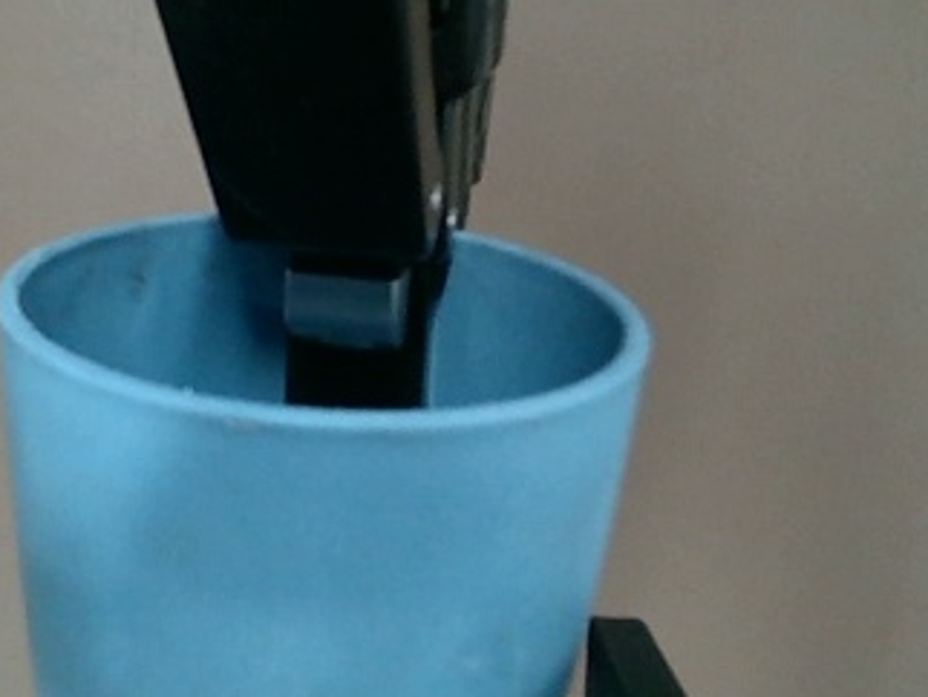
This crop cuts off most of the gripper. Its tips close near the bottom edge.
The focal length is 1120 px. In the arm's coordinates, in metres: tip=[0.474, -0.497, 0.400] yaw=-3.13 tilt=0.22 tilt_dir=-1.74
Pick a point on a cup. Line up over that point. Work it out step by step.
Cup: at (306, 617)
Going straight down, the gripper lands at: (256, 684)
Error right in the picture ≈ 0.007 m
Error up in the picture ≈ 0.017 m
Picture right, in the arm's axes = (cos(yaw), sin(yaw)) = (cos(-3.13), sin(-3.13)) = (-1.000, -0.012)
Picture up, in the arm's axes = (-sin(yaw), cos(yaw)) = (0.012, -1.000)
Move = error right × picture right + error up × picture up = 0.007 × (-1.000, -0.012) + 0.017 × (0.012, -1.000) = (-0.007, -0.017) m
New position = tip + move = (0.474, -0.497) + (-0.007, -0.017) = (0.467, -0.514) m
Length of the move = √((-0.007)² + (-0.017)²) = 0.018 m
Lined up before the move (within 0.02 m)? 0.018 < 0.02, so yes
